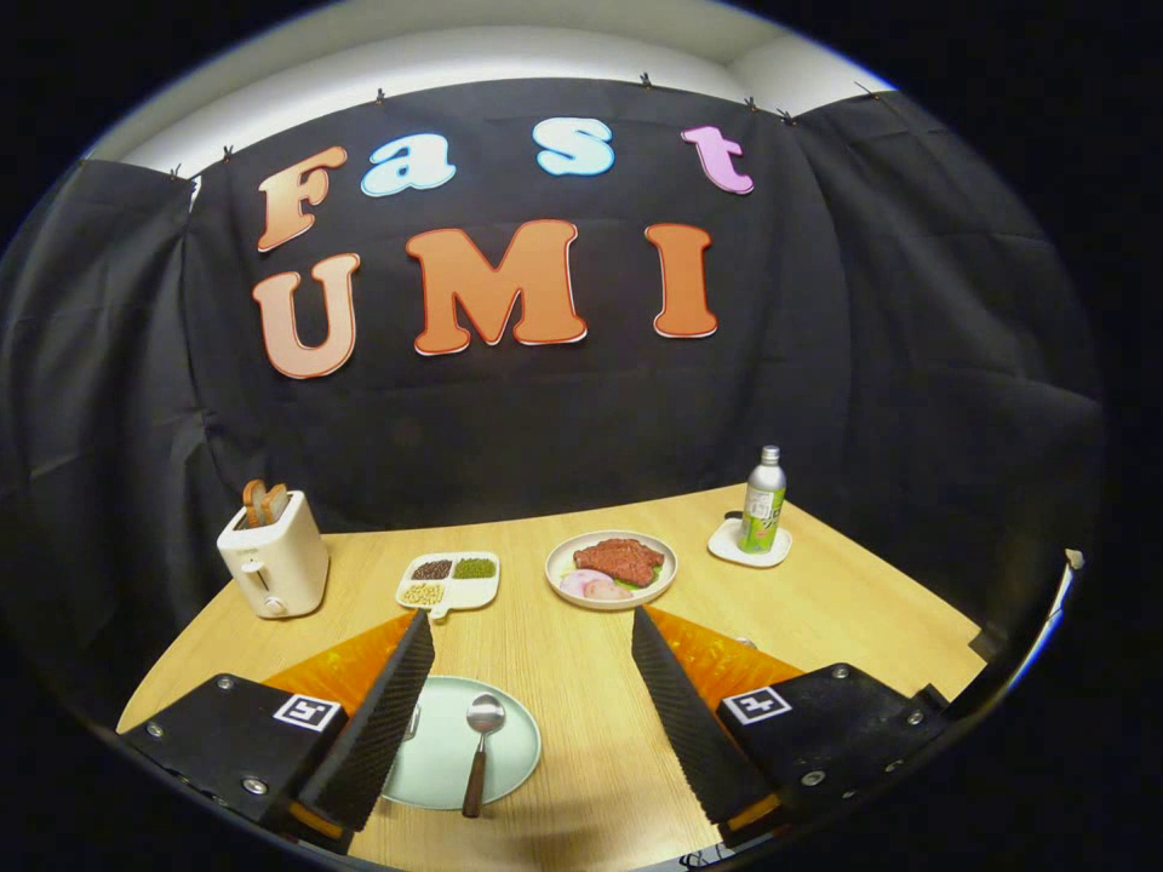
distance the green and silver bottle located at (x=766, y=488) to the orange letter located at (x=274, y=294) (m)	1.099
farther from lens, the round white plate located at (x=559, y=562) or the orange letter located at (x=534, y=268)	orange letter
